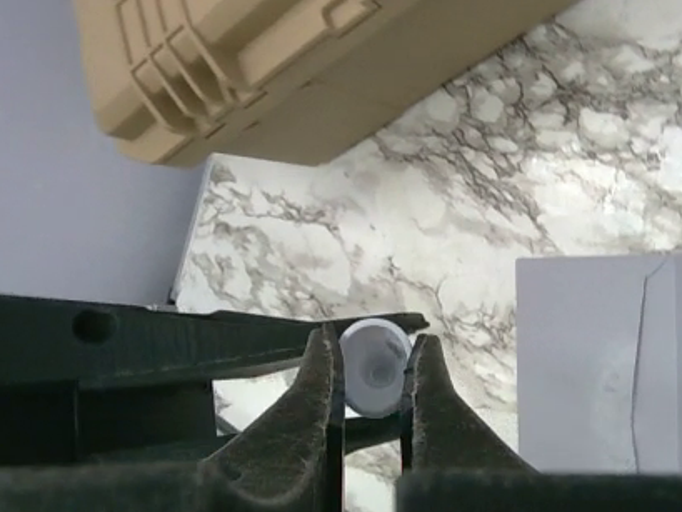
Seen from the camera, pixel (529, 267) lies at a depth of 469 millimetres.
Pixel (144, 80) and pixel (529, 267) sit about 286 millimetres from each other.
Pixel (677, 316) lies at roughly 401 millimetres from the camera.
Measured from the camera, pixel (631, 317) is 420 millimetres away.
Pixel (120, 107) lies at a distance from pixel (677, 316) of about 378 millimetres.
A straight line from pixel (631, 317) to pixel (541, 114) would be 161 millimetres long.
